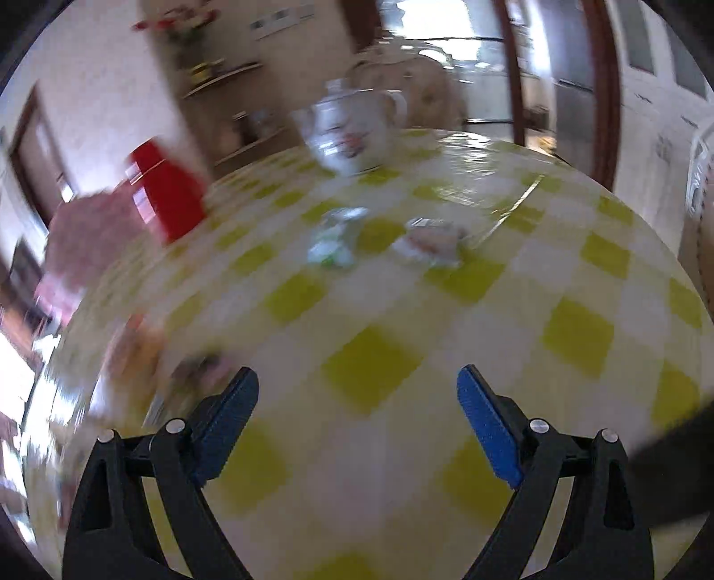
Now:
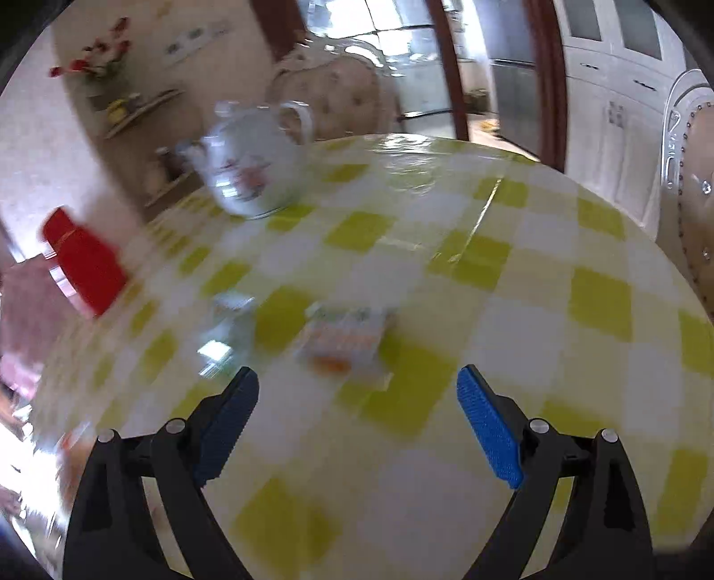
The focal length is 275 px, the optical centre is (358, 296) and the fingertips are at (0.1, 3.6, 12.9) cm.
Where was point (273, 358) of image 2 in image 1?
[372, 255]
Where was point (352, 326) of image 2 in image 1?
[440, 231]
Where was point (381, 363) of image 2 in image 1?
[457, 254]
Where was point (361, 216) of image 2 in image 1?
[437, 182]
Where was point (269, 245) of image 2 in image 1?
[363, 192]
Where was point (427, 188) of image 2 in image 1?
[488, 173]
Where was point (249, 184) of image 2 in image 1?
[352, 145]
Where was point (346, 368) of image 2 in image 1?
[437, 251]
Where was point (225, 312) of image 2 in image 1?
[339, 219]
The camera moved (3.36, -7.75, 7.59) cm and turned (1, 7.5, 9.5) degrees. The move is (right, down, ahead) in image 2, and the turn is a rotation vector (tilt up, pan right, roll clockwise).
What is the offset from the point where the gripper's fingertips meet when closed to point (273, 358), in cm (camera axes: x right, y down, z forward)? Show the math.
In image 1: (372, 255)
Lens distortion: small
With the camera's turn undone = (372, 255) rotated by (-1, -7.5, -9.5) degrees = (330, 261)
Shift in y = 261 - 358 = -97 px
Pixels from centre = 261 - 296 = -35 px
Depth = (focal length · move down - pixels from centre · move ahead) / shift = (275 · (-7.75) - (-35) · 7.59) / (-97) = (-2131.25 - (-265.65)) / (-97) = -1865.6 / (-97) = 19.2 cm
Right of the camera ≈ -6.3 cm
Down from the camera ≈ 4.6 cm
Offset = (right, down, depth) - fingertips = (-6.3, 4.6, 19.2) - (0.1, 3.6, 12.9) = (-6.4, 1.0, 6.3) cm
Between the fingers? no
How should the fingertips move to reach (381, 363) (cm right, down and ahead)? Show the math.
In image 1: (457, 254)
Lens distortion: small
With the camera's turn undone = (457, 254) rotated by (-1, -7.5, -9.5) degrees = (410, 248)
Shift in y = 248 - 363 = -115 px
Pixels from centre = 248 - 296 = -48 px
Depth = (focal length · move down - pixels from centre · move ahead) / shift = (275 · (-7.75) - (-48) · 7.59) / (-115) = (-2131.25 - (-364.32)) / (-115) = -1766.93 / (-115) = 15.4 cm
Right of the camera = (x - centre x) · depth / focal length = (381 - 358) · 15.4 / 275 = 1.3 cm
Down from the camera = (y - centre y) · depth / focal length = (363 - 296) · 15.4 / 275 = 3.8 cm
Offset = (right, down, depth) - fingertips = (1.3, 3.8, 15.4) - (0.1, 3.6, 12.9) = (1.2, 0.2, 2.5) cm
Between the fingers? no
